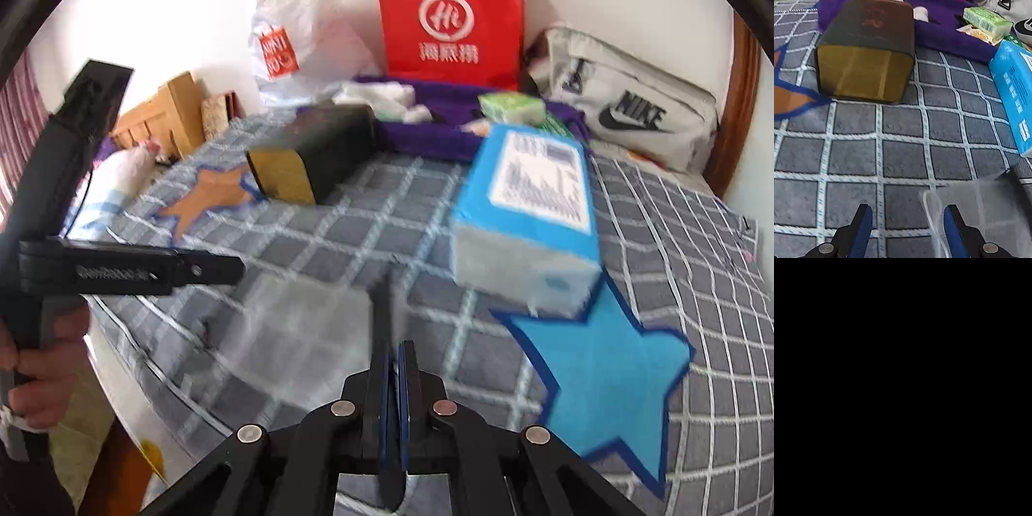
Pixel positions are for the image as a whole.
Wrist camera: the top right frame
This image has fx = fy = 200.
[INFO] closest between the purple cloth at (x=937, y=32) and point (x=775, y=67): Point (x=775, y=67).
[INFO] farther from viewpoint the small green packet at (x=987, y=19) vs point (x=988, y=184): The small green packet at (x=987, y=19).
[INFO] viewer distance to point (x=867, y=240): 3.7 inches.
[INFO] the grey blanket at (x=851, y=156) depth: 6.0 inches.
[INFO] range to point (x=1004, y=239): 5.6 inches.
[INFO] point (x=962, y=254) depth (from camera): 2.8 inches.
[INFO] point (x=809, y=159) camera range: 5.6 inches.
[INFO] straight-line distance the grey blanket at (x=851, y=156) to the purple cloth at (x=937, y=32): 7.7 inches.
